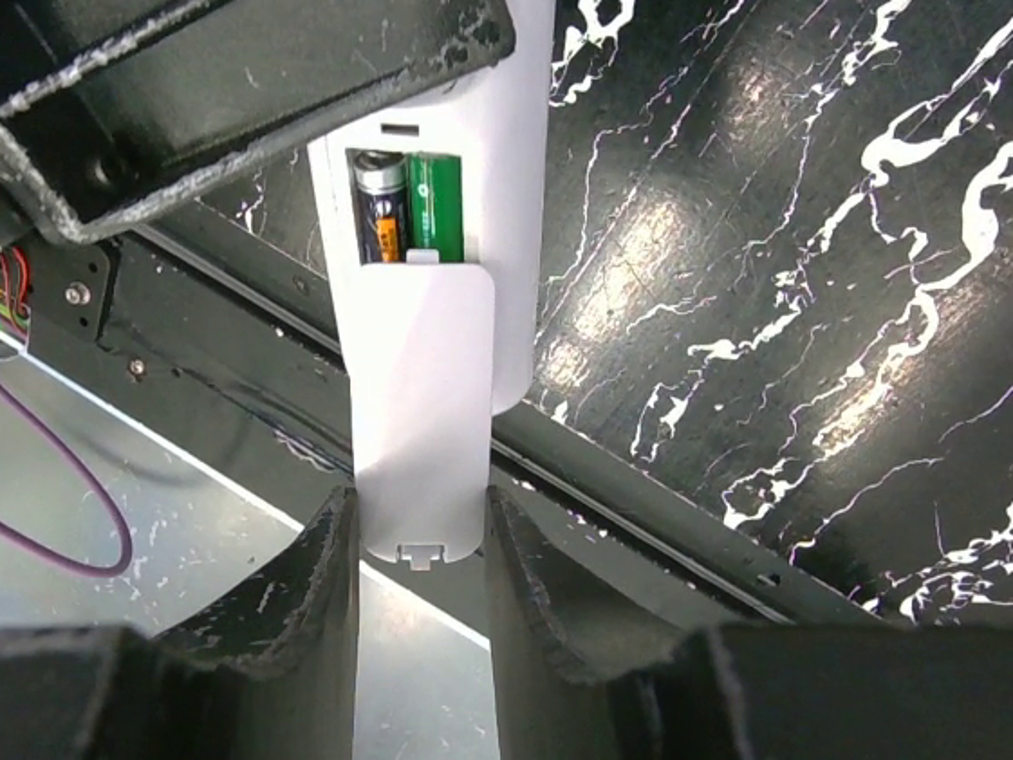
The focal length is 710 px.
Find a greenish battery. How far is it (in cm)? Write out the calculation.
Position in the image: (432, 174)
Endpoints: (434, 155), (437, 249)
Apparent span = sqrt((437 - 434)**2 + (249 - 155)**2) = 94 px
True span ~ 1.7 cm
Distance = focal length * true span / apparent span = 710 * 1.7 / 94 = 12.8 cm
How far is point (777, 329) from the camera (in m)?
0.315
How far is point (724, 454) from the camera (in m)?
0.351
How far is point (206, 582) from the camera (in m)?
0.524
